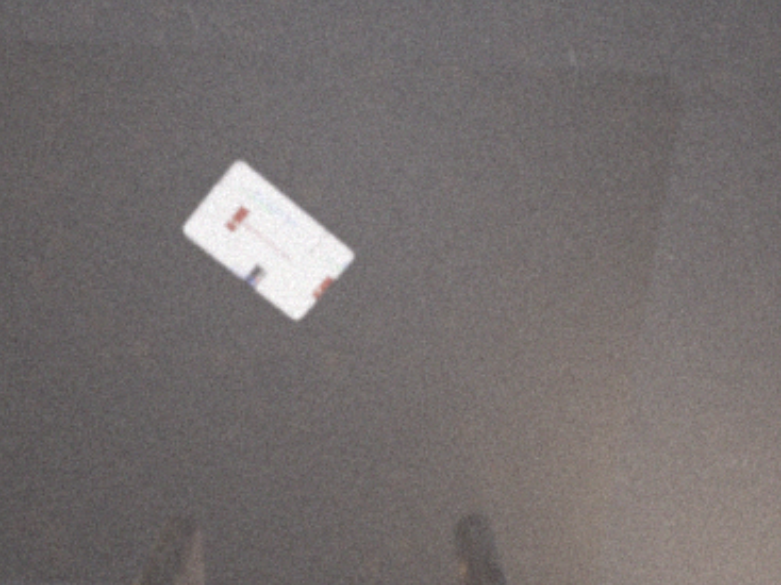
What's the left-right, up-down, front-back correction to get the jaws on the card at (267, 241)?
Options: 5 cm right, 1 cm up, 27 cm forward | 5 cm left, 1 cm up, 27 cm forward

5 cm left, 1 cm up, 27 cm forward

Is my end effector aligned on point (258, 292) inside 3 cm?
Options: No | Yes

No

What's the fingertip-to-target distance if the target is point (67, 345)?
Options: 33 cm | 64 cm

33 cm

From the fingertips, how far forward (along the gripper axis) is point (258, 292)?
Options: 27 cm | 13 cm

27 cm

